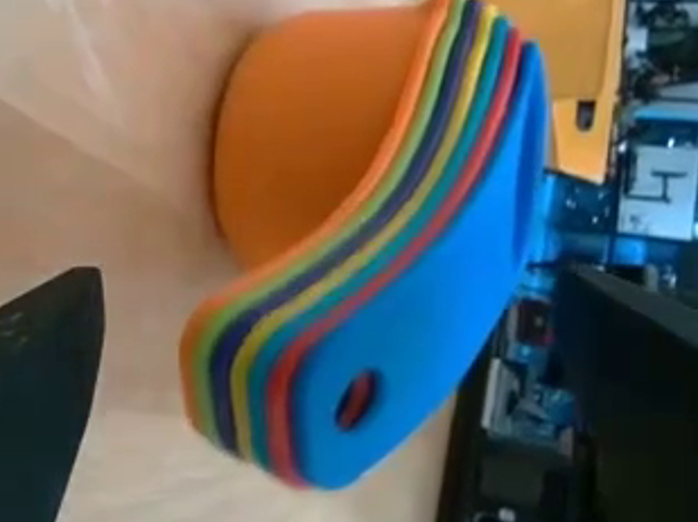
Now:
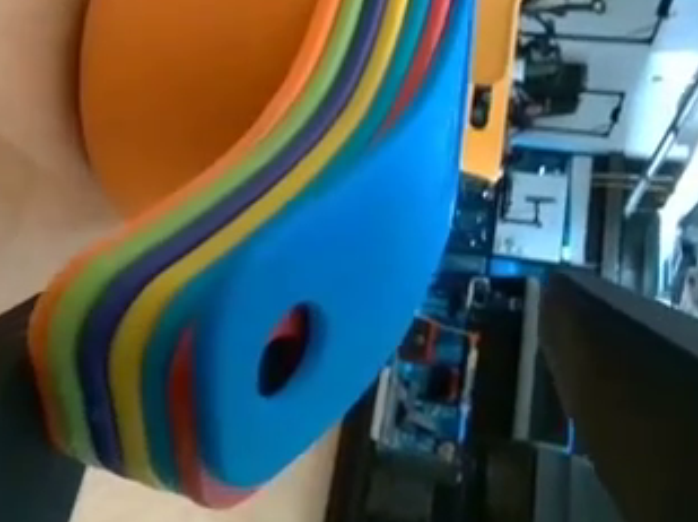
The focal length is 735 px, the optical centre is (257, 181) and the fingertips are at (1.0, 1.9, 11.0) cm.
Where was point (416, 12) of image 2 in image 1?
[475, 119]
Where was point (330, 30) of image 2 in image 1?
[403, 136]
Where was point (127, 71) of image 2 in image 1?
[250, 154]
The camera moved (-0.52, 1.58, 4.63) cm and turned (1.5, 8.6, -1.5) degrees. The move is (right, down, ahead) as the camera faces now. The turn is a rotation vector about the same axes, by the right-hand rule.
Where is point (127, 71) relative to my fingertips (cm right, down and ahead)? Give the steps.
In image 1: (250, 154)
Lens distortion: small
Corrected for the turn = (250, 154) rotated by (-1.5, -8.6, 1.5) degrees = (139, 171)
Shift in y = 171 − 71 = 100 px
Pixels from centre = 171 − 181 = -10 px
Depth = (focal length × move down − pixels from centre × move ahead) ÷ shift = (735 × 1.58 − (-10) × 4.63) ÷ 100 = (1161.3 − (-46.3)) ÷ 100 = 1207.6 ÷ 100 = 12.1 cm
Right of the camera = (x − centre x) × depth ÷ focal length = (127 − 257) × 12.1 ÷ 735 = -2.1 cm
Down from the camera = (y − centre y) × depth ÷ focal length = (71 − 181) × 12.1 ÷ 735 = -1.8 cm
From the fingertips = (right, down, depth) − fingertips = (-2.1, -1.8, 12.1) − (1.0, 1.9, 11.0) = (-3.1, -3.7, 1.1) cm
Is that point where the fingertips would close? no
